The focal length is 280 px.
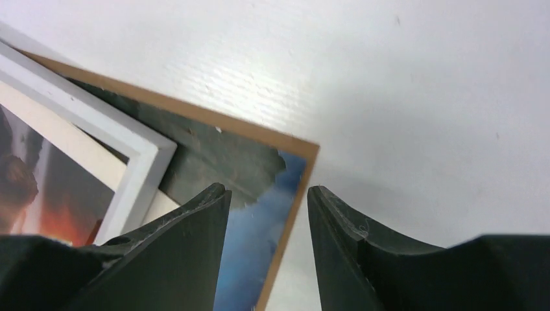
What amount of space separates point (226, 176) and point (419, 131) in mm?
140

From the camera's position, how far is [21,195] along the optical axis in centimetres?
24.2

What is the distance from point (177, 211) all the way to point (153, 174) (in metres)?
0.121

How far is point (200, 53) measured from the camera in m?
0.204

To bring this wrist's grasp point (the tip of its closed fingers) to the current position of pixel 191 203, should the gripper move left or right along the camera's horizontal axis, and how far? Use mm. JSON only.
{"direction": "left", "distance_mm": 29}

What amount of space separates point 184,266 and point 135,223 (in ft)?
0.573

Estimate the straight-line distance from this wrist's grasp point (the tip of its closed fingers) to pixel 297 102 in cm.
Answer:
7.7

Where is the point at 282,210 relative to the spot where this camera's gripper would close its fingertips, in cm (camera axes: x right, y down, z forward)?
(1.0, 2.3, 6.1)

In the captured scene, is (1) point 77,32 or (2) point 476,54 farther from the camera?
(1) point 77,32

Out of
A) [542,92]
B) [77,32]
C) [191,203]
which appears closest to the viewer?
[191,203]

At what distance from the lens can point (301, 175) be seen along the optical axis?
8.06 inches

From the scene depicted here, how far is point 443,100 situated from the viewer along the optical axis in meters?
0.184

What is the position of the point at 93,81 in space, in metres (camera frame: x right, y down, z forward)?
(-0.142, -0.058, 0.220)

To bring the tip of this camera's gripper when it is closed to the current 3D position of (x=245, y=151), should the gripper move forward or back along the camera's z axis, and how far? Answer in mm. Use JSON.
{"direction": "forward", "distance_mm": 59}

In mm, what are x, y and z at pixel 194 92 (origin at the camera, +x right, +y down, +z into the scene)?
(-58, -47, 209)

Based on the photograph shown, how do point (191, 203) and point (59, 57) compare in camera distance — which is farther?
point (59, 57)

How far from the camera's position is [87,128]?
20.8 centimetres

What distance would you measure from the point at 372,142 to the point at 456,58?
0.075 meters

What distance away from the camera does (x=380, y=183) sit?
19.7 centimetres

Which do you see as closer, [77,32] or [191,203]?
[191,203]

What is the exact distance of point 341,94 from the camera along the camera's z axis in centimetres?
19.4

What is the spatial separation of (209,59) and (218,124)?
0.048 metres

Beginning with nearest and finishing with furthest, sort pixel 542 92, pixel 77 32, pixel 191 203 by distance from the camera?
pixel 191 203 → pixel 542 92 → pixel 77 32

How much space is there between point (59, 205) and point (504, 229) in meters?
0.343

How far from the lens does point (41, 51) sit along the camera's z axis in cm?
22.3

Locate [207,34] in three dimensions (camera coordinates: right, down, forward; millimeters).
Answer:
(-47, -87, 202)

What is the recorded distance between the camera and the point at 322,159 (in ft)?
0.660
